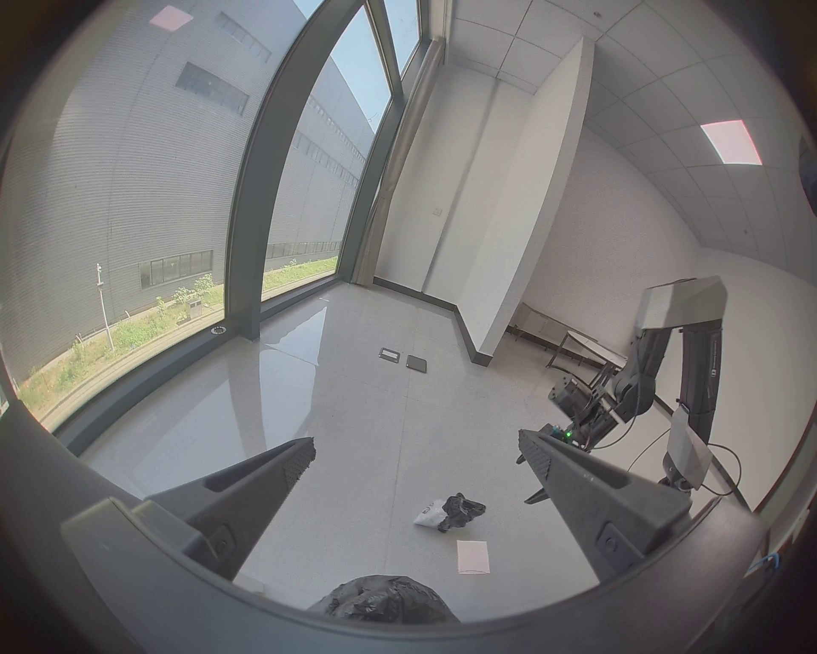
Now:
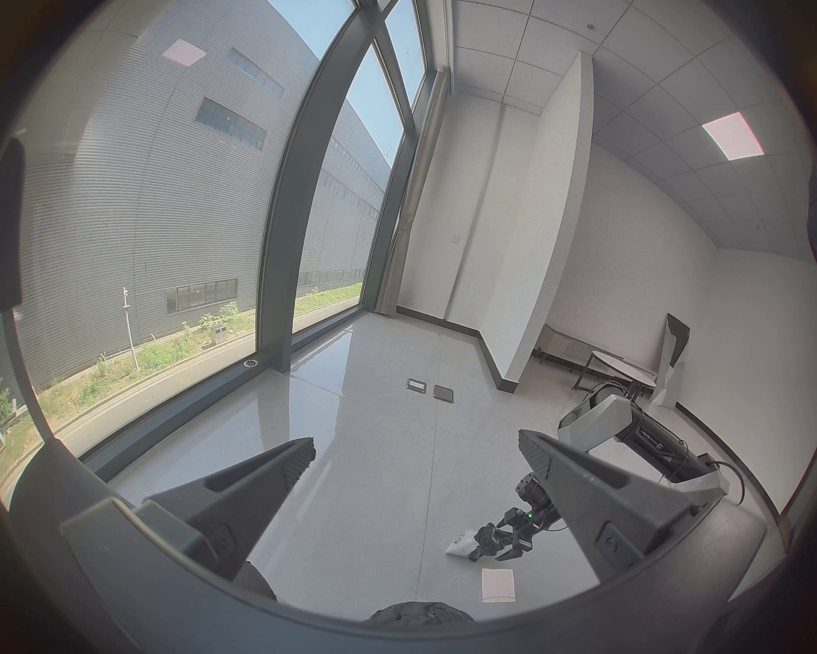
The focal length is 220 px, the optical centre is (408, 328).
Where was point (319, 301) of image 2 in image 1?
[297, 274]
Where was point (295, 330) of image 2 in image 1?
[266, 297]
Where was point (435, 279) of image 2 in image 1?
[414, 252]
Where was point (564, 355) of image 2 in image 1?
[539, 334]
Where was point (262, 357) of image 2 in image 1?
[231, 324]
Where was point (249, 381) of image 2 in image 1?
[219, 350]
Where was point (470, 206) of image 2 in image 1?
[454, 179]
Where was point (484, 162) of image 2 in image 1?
[472, 136]
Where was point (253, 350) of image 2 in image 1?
[222, 318]
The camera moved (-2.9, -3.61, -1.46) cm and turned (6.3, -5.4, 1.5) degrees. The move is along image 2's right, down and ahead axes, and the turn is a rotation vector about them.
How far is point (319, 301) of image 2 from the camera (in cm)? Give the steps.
Same point in image 1: (297, 274)
Lens distortion: too large to triangulate
Estimated depth ≈ 153.4 cm
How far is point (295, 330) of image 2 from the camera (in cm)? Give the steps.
Same point in image 1: (266, 297)
Lens distortion: too large to triangulate
Estimated depth ≈ 131.9 cm
